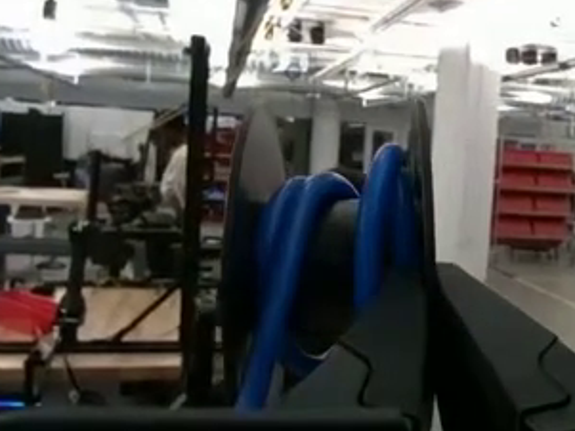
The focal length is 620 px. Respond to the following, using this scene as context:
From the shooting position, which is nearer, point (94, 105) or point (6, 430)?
point (6, 430)

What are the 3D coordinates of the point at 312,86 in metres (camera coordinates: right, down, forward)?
(0.247, -1.224, 5.841)

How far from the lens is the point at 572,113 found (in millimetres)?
5145

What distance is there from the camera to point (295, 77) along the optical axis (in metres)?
5.842

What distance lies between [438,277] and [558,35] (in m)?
5.516

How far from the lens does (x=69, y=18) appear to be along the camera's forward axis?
5569 millimetres

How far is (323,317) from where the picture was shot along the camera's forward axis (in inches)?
4.47

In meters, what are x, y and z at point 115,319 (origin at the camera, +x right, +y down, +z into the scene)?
(-0.616, 0.377, 2.383)

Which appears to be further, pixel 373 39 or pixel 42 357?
pixel 373 39

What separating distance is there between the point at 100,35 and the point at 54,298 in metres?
3.802

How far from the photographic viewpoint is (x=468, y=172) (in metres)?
4.987

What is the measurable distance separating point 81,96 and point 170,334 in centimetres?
410.4

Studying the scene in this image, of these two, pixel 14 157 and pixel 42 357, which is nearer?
pixel 42 357

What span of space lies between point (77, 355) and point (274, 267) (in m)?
2.152

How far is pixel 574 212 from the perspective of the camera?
520.5 cm

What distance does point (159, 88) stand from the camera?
5702 millimetres

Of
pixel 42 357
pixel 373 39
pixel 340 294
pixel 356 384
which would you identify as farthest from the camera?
pixel 373 39

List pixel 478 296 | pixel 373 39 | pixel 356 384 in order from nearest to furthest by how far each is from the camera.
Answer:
pixel 356 384 → pixel 478 296 → pixel 373 39

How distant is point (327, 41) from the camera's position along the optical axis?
5668 mm

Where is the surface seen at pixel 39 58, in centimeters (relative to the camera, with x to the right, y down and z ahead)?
(-214.5, -138.6, 566.8)

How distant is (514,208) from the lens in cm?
524.6

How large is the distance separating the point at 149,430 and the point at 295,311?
76mm

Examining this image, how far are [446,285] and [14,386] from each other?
7.109 feet
